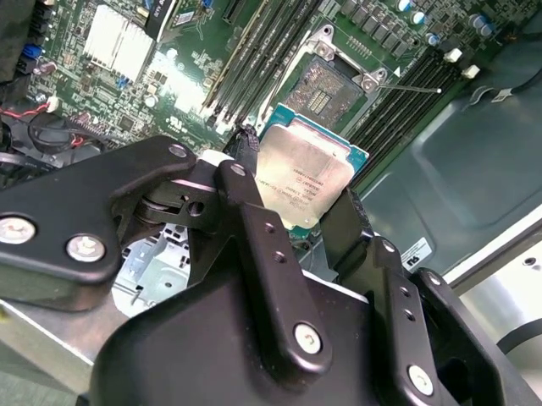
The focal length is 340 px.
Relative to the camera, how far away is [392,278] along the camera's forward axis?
3.90 inches

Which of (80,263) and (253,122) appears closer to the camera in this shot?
(80,263)

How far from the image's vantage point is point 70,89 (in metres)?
0.290

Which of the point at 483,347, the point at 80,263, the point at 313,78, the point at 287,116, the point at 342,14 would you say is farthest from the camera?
the point at 313,78

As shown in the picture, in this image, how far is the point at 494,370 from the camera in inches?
3.38

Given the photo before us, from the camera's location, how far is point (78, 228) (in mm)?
65

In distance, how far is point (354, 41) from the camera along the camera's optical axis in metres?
0.259

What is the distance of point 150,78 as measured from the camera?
28.2 cm

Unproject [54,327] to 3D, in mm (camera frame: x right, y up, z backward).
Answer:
(-38, -23, -59)

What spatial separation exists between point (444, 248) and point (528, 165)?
0.219ft

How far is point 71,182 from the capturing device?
0.245ft

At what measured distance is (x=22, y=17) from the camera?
229 millimetres

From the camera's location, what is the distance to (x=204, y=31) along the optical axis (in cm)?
26.1

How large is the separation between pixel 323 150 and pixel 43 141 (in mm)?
278

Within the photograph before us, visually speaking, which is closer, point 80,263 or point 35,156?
point 80,263

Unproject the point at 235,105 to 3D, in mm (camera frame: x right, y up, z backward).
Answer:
(-30, 82, -288)

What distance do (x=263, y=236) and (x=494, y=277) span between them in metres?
0.382

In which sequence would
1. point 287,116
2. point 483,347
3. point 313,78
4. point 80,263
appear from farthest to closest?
point 313,78 → point 287,116 → point 483,347 → point 80,263

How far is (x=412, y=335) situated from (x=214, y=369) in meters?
0.050

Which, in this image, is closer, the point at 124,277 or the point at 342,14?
the point at 342,14

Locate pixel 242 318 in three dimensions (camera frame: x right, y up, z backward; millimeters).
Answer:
(-6, -24, -69)

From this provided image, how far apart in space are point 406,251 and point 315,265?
120 millimetres

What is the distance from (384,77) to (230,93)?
0.128 m
